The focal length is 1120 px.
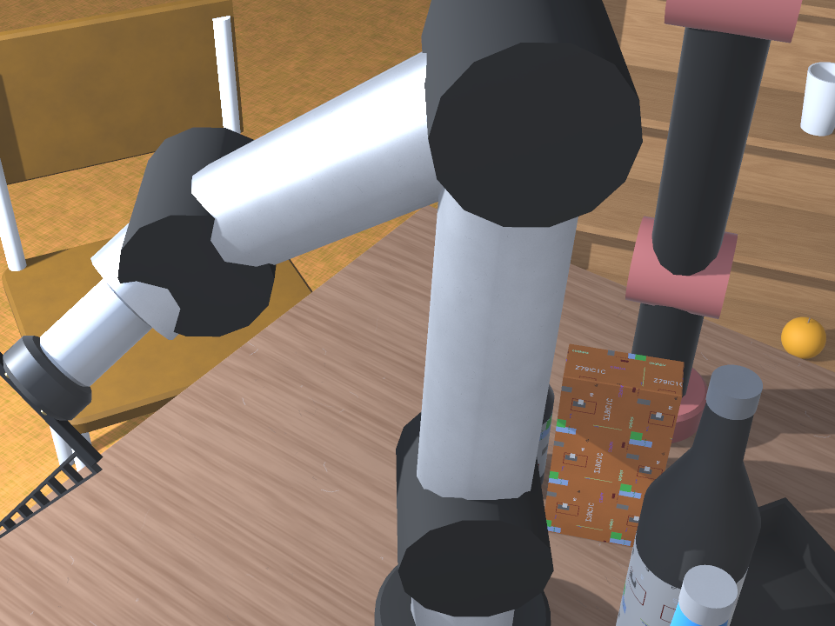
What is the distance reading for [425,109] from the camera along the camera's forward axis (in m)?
0.57

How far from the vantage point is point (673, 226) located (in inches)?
35.16

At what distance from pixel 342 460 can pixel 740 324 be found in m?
1.28

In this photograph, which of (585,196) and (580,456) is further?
(580,456)

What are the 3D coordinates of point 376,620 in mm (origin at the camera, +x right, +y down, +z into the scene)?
(-31, 232, 848)

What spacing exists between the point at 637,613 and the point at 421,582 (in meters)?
0.15

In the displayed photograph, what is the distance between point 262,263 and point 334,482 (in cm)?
32.5

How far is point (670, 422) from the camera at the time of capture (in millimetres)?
852

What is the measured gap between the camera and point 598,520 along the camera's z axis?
0.94 meters

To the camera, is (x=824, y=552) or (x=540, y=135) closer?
(x=540, y=135)

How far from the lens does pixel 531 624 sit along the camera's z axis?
844 millimetres

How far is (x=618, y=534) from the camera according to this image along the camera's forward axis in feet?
3.09

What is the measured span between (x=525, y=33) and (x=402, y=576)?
0.38m

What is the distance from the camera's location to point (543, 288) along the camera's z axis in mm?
619

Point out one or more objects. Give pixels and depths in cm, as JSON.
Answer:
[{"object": "box", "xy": [610, 441], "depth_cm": 87.8}]

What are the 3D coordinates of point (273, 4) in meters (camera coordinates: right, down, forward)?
(-0.478, -1.025, 3.738)

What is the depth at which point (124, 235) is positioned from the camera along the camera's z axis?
0.76 metres

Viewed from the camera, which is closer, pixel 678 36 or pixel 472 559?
pixel 472 559
